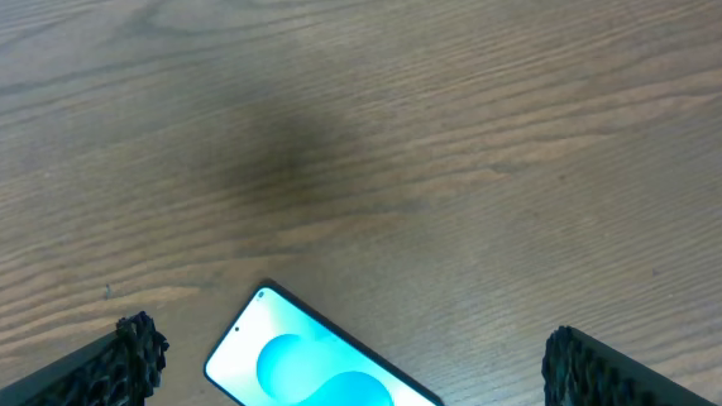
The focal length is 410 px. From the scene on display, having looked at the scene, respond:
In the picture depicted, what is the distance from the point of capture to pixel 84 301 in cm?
29.7

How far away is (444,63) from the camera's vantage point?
0.354 metres

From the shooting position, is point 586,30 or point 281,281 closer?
point 281,281

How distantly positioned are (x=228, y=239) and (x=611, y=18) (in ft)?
1.245

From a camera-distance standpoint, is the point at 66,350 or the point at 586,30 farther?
the point at 586,30

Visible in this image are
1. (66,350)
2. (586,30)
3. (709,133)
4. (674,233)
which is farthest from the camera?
(586,30)

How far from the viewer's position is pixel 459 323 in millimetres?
291

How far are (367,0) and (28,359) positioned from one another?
39.5 centimetres

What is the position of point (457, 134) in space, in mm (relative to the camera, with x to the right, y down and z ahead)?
(77, -55, 334)

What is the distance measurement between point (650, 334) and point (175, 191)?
1.198 ft

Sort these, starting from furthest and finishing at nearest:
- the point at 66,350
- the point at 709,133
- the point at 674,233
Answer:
the point at 709,133 > the point at 674,233 > the point at 66,350

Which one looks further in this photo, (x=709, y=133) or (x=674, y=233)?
(x=709, y=133)

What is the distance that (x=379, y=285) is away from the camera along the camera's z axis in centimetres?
29.9

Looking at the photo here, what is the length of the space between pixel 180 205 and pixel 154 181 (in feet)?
0.102

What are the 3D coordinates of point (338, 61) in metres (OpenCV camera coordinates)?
(-0.020, -0.123, 0.356)

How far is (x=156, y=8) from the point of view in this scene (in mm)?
376

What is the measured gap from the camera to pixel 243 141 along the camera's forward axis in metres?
0.334

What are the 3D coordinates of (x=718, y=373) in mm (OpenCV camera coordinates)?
(241, 115, 280)

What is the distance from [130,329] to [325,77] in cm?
29.6

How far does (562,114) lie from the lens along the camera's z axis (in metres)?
0.339

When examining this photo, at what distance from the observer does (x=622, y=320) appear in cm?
29.0

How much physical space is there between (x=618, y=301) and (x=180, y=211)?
13.07 inches

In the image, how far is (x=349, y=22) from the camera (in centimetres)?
36.8
